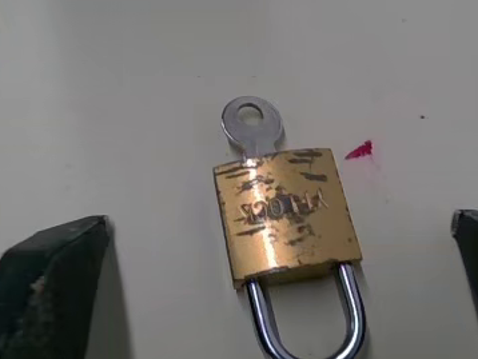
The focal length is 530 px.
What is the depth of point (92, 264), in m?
0.090
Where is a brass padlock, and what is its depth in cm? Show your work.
Pixel: (282, 202)
Edge pixels: (228, 247), (351, 224)
Span in the image = √((351 - 228)² + (247 - 224)²) = 125 px
Actual span ≈ 2.3 cm
Depth = focal length · actual span / span in the image = 530 · 2.3 / 125 = 9.8 cm
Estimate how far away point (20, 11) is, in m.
0.126
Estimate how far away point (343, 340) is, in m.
0.094
